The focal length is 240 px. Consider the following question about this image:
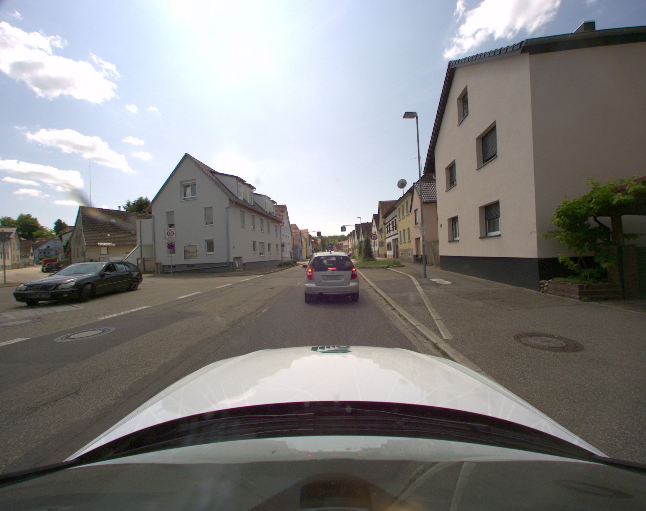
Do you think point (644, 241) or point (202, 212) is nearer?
point (644, 241)

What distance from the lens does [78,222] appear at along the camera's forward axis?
35.8 metres

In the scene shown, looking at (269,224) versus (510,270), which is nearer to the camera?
(510,270)

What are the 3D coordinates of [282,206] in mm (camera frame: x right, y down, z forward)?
(-7903, -8052, 41904)

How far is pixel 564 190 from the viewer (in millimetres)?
6829

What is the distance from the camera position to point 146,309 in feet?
23.6

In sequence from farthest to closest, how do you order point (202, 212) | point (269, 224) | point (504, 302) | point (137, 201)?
1. point (137, 201)
2. point (269, 224)
3. point (202, 212)
4. point (504, 302)

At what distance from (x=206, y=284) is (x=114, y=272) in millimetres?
4256

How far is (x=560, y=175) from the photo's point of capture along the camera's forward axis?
6838mm

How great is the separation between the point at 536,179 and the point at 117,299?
1441 centimetres

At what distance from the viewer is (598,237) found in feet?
19.6

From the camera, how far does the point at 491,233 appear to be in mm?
9651

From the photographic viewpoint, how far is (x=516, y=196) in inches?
302

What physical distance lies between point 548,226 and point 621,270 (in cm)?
177

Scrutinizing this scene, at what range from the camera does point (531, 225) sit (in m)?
7.07

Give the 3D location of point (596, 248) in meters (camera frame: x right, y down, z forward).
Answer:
(7.41, -0.16, 6.67)

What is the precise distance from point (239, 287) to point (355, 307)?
22.7ft

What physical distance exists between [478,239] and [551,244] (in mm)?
3355

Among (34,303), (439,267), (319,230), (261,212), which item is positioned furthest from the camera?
(319,230)

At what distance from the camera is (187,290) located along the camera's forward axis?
11301mm

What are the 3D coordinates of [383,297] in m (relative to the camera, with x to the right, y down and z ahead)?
(1.88, 1.42, 8.04)

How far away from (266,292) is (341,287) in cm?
369
